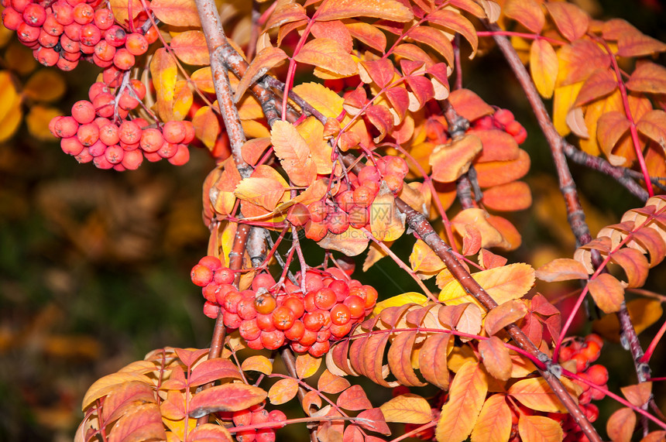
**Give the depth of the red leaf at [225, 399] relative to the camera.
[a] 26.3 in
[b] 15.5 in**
[b]

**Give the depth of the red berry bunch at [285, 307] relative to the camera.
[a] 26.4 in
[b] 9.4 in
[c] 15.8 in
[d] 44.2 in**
[c]

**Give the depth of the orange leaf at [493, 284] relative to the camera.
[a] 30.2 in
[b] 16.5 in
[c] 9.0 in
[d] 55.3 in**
[b]

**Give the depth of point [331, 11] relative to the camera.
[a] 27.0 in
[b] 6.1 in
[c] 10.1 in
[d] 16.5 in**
[d]

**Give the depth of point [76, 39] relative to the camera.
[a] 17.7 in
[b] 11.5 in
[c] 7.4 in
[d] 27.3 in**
[a]

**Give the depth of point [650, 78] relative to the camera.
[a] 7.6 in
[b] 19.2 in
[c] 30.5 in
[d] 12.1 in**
[b]

